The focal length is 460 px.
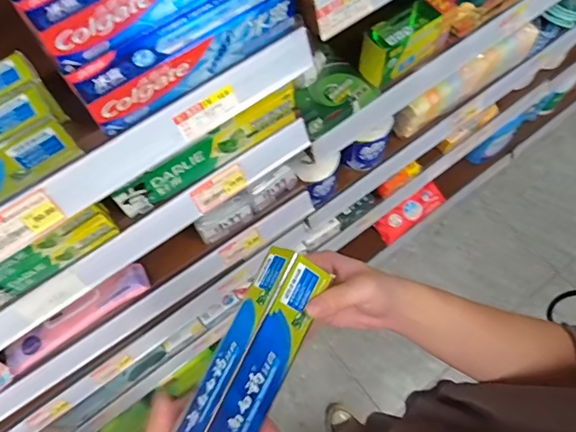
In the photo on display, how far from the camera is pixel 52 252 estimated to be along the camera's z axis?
486mm

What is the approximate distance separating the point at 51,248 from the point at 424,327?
1.292ft

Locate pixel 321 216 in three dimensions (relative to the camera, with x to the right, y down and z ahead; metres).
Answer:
(0.083, 0.002, 1.168)

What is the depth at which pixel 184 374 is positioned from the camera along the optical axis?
1221mm

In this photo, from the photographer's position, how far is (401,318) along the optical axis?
47.0 centimetres

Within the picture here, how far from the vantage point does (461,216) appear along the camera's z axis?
183.9 cm

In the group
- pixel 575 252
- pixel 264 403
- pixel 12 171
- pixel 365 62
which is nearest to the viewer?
pixel 12 171

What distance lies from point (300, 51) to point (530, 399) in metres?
0.393

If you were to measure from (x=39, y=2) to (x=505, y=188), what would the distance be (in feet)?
6.260

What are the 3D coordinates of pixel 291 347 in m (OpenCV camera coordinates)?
(0.003, 0.116, 0.410)

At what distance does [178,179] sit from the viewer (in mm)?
536

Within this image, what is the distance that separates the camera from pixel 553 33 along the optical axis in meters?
1.039

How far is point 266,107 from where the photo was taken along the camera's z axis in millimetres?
541

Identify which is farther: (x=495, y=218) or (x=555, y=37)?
(x=495, y=218)

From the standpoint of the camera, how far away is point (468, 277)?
1827 mm

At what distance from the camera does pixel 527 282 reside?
5.945ft

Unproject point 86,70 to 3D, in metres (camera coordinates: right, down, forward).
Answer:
(-0.166, -0.120, 0.378)

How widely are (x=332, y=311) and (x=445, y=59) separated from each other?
563 mm

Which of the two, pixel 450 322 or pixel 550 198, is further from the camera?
pixel 550 198

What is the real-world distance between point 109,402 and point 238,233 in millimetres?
607

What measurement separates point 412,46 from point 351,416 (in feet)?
4.164

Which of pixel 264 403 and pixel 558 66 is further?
pixel 558 66

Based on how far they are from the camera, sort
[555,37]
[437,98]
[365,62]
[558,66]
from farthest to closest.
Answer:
1. [558,66]
2. [555,37]
3. [437,98]
4. [365,62]
